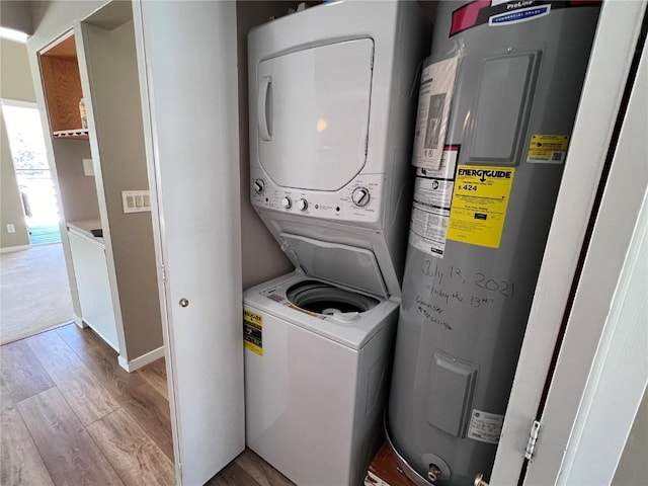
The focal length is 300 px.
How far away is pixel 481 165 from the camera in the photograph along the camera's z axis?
2.59 feet

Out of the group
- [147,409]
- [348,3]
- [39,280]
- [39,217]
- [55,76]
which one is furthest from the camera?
[39,217]

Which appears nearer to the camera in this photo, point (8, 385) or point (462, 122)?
point (462, 122)

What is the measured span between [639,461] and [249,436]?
5.02ft

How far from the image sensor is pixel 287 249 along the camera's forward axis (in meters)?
1.58

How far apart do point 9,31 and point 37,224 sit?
5.54 metres

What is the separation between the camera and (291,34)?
1.08 meters

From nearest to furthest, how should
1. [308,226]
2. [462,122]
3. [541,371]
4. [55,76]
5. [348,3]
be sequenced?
[541,371]
[462,122]
[348,3]
[308,226]
[55,76]

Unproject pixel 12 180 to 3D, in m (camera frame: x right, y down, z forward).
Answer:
(-4.49, -0.90, 4.35)

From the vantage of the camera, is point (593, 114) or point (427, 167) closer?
point (593, 114)

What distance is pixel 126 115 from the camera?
1918 mm

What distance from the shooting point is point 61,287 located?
3479 mm

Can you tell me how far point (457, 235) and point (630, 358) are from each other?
457mm

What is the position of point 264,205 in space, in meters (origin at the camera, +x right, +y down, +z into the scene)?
(-0.26, -0.17, 1.33)

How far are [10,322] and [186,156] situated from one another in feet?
10.1

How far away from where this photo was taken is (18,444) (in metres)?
1.60

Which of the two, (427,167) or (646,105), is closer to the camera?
(646,105)

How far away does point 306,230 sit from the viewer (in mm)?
1340

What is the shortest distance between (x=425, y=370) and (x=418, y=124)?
81cm

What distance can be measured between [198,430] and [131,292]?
1.22 m

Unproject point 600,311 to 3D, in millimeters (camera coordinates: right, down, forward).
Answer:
(394, 97, 430)

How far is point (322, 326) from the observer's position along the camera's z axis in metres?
1.15

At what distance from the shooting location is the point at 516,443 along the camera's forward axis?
0.57m
